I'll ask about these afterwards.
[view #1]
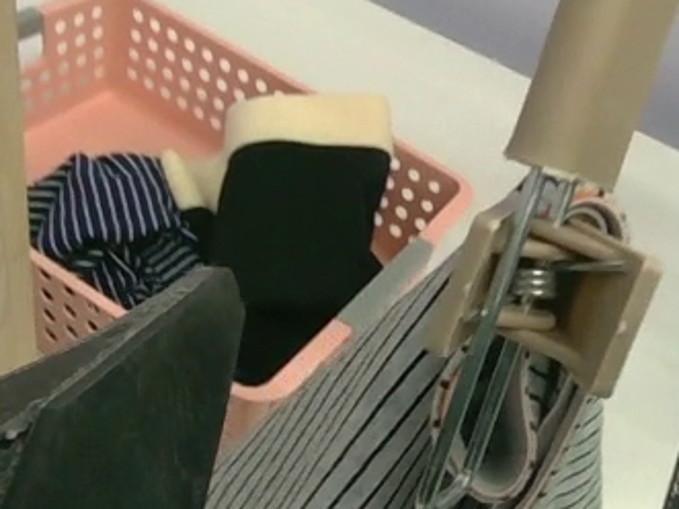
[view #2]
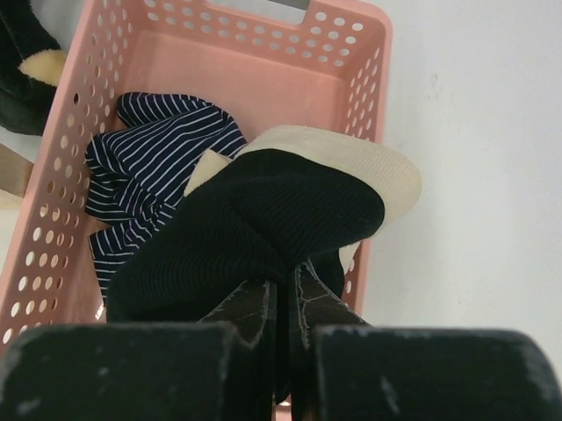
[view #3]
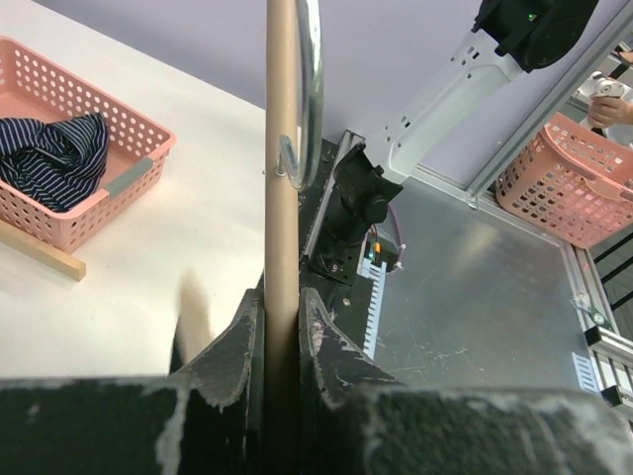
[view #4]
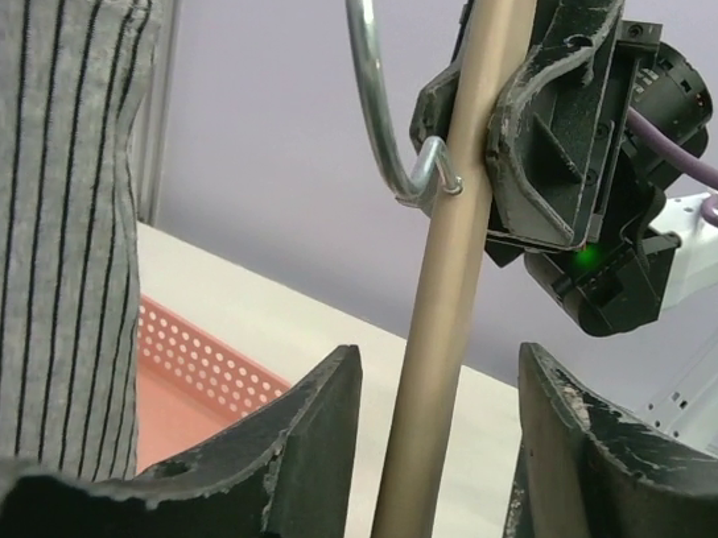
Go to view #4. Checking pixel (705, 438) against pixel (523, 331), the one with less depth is pixel (705, 438).
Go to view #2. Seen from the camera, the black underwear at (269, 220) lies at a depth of 13.0 centimeters.
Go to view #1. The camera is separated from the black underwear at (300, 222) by 48.2 centimeters.
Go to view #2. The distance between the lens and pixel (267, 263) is 11.5 centimeters.
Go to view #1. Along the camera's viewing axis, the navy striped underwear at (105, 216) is 49.2 centimeters out.
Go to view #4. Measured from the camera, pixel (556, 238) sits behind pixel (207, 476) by 11.3 centimeters.
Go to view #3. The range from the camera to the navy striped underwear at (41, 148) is 49.2 centimeters.
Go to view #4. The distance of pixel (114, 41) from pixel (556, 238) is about 13.8 centimeters.
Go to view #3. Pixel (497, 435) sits 3.8 centimeters from the camera.
